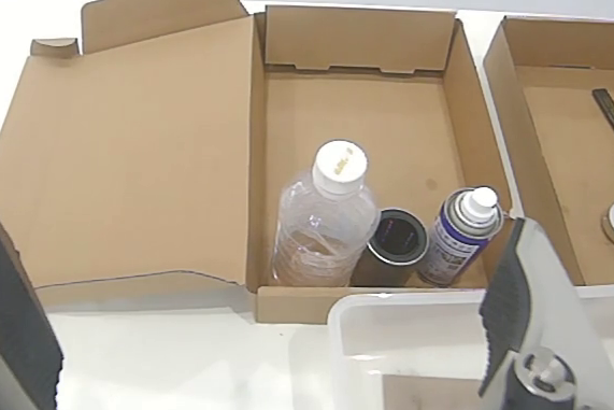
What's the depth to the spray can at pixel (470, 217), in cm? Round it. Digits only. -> 37
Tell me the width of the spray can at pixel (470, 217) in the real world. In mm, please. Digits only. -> 40
